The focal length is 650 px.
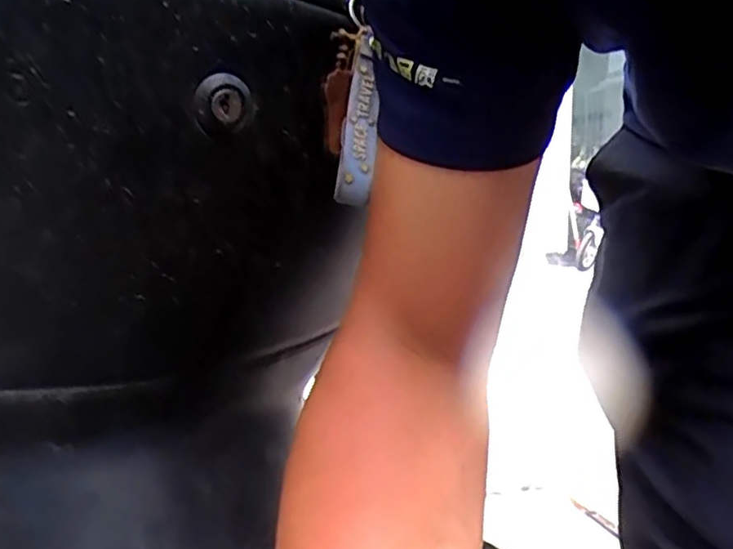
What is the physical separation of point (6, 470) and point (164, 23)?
0.834ft

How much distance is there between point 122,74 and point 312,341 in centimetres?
22.3

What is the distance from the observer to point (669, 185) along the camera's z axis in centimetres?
46.9

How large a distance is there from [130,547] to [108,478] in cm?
4.1

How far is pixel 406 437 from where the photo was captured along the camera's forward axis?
28.1cm

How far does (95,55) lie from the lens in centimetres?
27.0

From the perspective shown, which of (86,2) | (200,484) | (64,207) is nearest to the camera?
(86,2)

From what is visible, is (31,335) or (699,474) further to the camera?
(699,474)

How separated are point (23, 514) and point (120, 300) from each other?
144 millimetres

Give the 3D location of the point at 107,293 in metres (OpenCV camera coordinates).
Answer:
(-0.128, 0.009, 0.321)

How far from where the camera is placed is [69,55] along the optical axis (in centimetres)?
26.4

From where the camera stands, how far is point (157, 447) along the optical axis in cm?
38.1

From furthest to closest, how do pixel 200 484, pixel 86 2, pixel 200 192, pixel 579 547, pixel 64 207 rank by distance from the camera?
pixel 579 547
pixel 200 484
pixel 200 192
pixel 64 207
pixel 86 2

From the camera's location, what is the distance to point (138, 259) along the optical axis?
0.319 metres

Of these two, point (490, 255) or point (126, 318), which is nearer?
point (490, 255)

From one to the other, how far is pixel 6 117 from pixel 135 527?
0.238m

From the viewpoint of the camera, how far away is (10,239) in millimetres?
284

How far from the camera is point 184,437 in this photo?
0.393 m

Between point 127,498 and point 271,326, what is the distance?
0.418ft

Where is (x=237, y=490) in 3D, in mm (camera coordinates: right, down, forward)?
(-81, 137, 412)

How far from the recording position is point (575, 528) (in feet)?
3.781

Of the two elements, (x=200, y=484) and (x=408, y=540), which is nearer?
(x=408, y=540)

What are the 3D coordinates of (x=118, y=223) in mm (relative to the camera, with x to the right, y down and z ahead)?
(-117, -24, 308)
